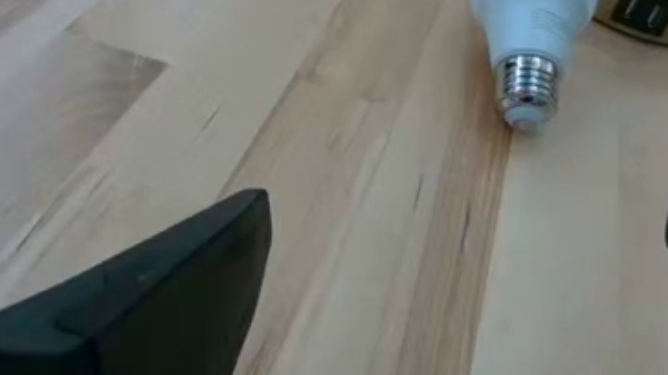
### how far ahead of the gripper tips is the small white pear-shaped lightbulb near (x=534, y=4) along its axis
Roughly 152 millimeters

